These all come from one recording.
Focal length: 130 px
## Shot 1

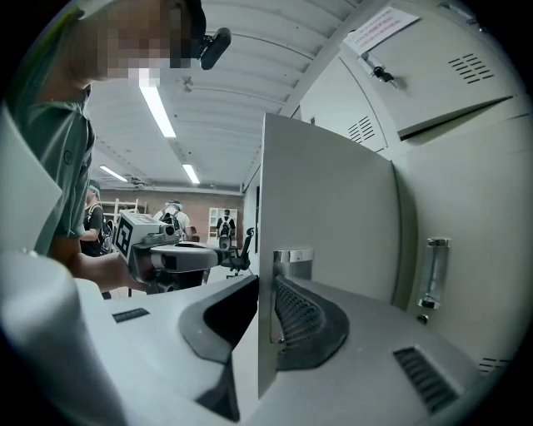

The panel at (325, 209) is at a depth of 11.7 centimeters.
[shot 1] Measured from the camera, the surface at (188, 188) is 401.5 centimeters away.
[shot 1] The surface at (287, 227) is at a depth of 11.1 centimeters.
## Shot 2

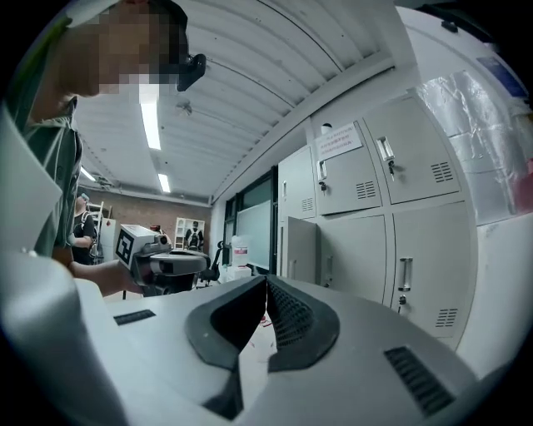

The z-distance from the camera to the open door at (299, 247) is 43.1 centimeters.
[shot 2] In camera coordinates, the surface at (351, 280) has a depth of 39.0 centimeters.
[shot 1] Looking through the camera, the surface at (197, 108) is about 135.0 centimeters away.
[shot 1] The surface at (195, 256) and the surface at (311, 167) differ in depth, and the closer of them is the surface at (311, 167).
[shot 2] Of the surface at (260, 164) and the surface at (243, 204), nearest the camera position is the surface at (260, 164).
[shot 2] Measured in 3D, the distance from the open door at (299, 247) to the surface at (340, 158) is 42.5 centimeters.
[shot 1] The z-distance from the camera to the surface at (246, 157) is 281.5 centimeters.
